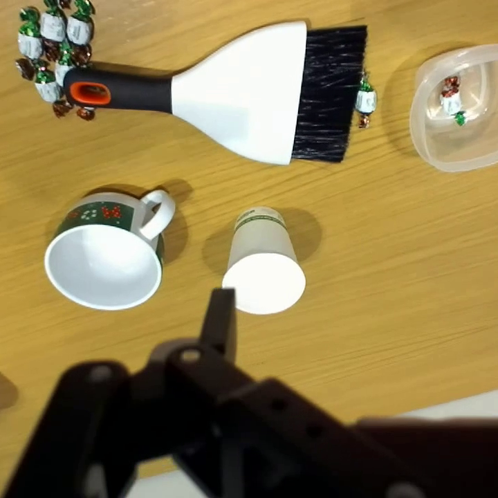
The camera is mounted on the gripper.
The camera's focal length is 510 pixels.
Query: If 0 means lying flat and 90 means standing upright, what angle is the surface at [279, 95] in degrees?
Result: 7
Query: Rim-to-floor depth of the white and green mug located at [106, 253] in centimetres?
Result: 7.8
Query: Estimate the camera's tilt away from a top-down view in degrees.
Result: 39
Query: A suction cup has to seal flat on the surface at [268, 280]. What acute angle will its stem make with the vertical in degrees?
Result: 3
